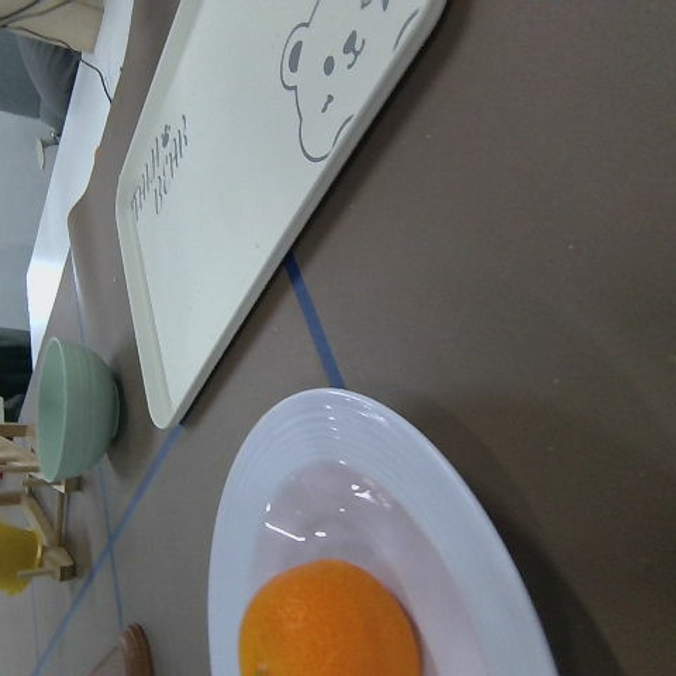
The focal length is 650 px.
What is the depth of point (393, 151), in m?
0.29
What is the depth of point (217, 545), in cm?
33.3
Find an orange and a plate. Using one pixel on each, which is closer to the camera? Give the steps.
Orange: pixel (324, 618), depth ≈ 23.4 cm
Plate: pixel (334, 478), depth ≈ 26.8 cm
Compare the depths: 23.4 < 26.8
Answer: orange
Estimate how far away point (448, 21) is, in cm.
26.1
